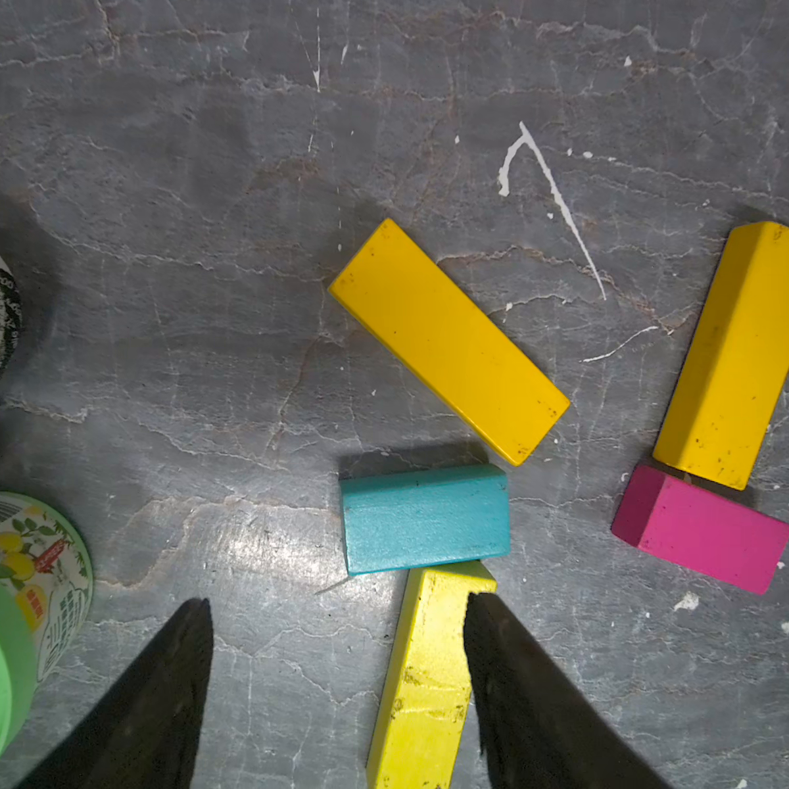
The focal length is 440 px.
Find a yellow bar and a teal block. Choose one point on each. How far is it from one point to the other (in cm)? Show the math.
Yellow bar: pixel (396, 291), depth ≈ 15.1 cm
Teal block: pixel (422, 519), depth ≈ 15.9 cm
Offset across the image ≈ 7.6 cm
Depth offset = 15.9 - 15.1 = 0.8 cm
Total distance = √(offset across the image² + depth offset²) = √(7.6² + 0.8²) = 7.6 cm
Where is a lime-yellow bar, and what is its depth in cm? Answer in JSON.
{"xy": [427, 694], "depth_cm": 16.5}
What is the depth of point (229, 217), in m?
0.16
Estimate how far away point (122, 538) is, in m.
0.16
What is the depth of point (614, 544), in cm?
18.1
